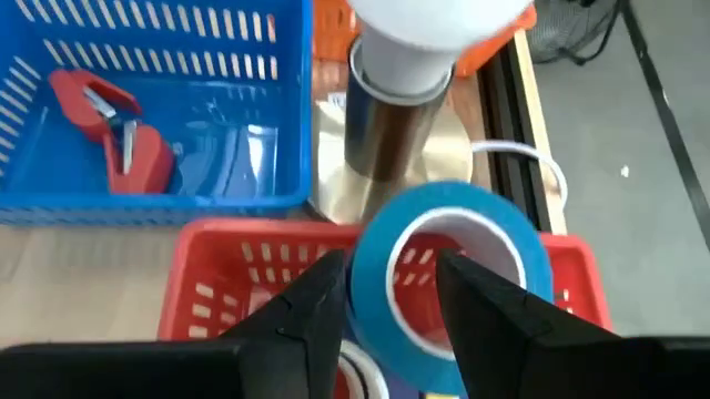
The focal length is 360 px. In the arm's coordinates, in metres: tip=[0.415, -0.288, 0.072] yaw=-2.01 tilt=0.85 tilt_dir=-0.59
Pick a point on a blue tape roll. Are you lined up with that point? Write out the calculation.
Blue tape roll: pixel (449, 208)
Spot straight below the gripper: (396, 260)
Error right in the picture ≈ 0.016 m
Error up in the picture ≈ 0.014 m
Picture right, in the arm's axes = (cos(yaw), sin(yaw)) = (cos(-2.01), sin(-2.01)) = (-0.425, -0.905)
Picture up, in the arm's axes = (-sin(yaw), cos(yaw)) = (0.905, -0.425)
Move = error right × picture right + error up × picture up = 0.016 × (-0.425, -0.905) + 0.014 × (0.905, -0.425) = (0.006, -0.020) m
New position = tip + move = (0.415, -0.288) + (0.006, -0.020) = (0.421, -0.308) m
Distance to move = √(0.006² + (-0.020)²) = 0.021 m
Lined up (within 0.02 m)? 0.021 ≥ 0.02, so no
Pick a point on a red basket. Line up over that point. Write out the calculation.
Red basket: pixel (242, 256)
Spot straight below the gripper: (396, 260)
Error right in the picture ≈ -0.050 m
Error up in the picture ≈ 0.008 m
Picture right, in the arm's axes = (cos(yaw), sin(yaw)) = (cos(-2.01), sin(-2.01)) = (-0.425, -0.905)
Picture up, in the arm's axes = (-sin(yaw), cos(yaw)) = (0.905, -0.425)
Move = error right × picture right + error up × picture up = -0.050 × (-0.425, -0.905) + 0.008 × (0.905, -0.425) = (0.028, 0.042) m
New position = tip + move = (0.415, -0.288) + (0.028, 0.042) = (0.443, -0.246) m
Distance to move = √(0.028² + 0.042²) = 0.050 m
Already lined up (within 0.02 m)? 0.050 ≥ 0.02, so no
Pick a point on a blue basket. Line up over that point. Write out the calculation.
Blue basket: pixel (208, 57)
Spot straight below the gripper: (396, 260)
Error right in the picture ≈ -0.088 m
Error up in the picture ≈ 0.123 m
Picture right, in the arm's axes = (cos(yaw), sin(yaw)) = (cos(-2.01), sin(-2.01)) = (-0.425, -0.905)
Picture up, in the arm's axes = (-sin(yaw), cos(yaw)) = (0.905, -0.425)
Move = error right × picture right + error up × picture up = -0.088 × (-0.425, -0.905) + 0.123 × (0.905, -0.425) = (0.149, 0.027) m
New position = tip + move = (0.415, -0.288) + (0.149, 0.027) = (0.564, -0.261) m
Distance to move = √(0.149² + 0.027²) = 0.151 m
Already lined up (within 0.02 m)? 0.151 ≥ 0.02, so no
